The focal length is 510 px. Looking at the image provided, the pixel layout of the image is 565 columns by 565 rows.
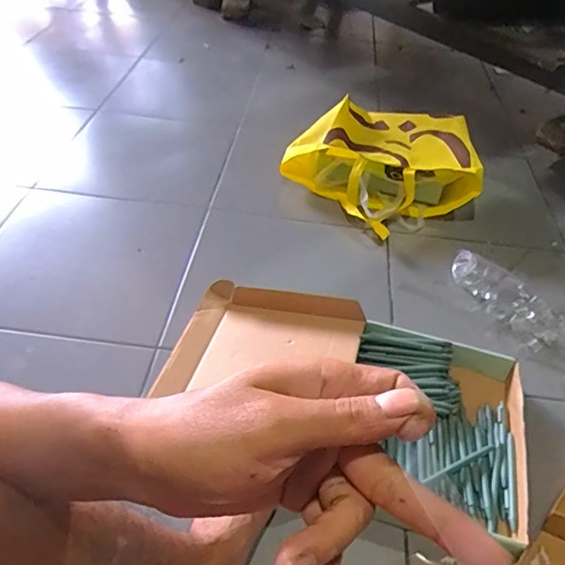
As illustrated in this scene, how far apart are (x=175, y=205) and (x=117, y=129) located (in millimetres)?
408

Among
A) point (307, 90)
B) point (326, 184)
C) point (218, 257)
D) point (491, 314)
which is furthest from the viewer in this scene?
point (307, 90)

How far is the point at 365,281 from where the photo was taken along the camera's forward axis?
3.384 feet

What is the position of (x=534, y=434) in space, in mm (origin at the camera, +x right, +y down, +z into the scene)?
(388, 234, 787)

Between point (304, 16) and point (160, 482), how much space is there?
2.391 metres

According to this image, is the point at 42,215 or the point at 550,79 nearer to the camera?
the point at 42,215

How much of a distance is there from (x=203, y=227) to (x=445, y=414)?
2.052ft

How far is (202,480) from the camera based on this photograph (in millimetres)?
201

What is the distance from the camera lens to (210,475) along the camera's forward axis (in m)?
0.200

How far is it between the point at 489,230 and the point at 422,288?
268mm

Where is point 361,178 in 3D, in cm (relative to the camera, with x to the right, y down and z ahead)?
(17.1, -22.5, 110.5)

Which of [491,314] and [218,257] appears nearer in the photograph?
[491,314]

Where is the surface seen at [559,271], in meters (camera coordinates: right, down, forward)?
(0.580, -0.023, 1.070)

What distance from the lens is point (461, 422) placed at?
0.777 m

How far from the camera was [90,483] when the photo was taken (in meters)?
0.250

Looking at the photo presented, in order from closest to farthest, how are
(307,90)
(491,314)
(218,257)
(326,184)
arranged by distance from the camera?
(491,314)
(218,257)
(326,184)
(307,90)

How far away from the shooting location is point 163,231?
3.537ft

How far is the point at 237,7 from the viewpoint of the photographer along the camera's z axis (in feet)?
7.112

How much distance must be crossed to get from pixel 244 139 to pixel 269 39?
0.710 m

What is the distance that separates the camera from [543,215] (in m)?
1.214

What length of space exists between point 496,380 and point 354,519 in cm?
70.3

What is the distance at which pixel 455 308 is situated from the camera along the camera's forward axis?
3.168ft

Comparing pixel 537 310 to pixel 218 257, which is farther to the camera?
pixel 218 257
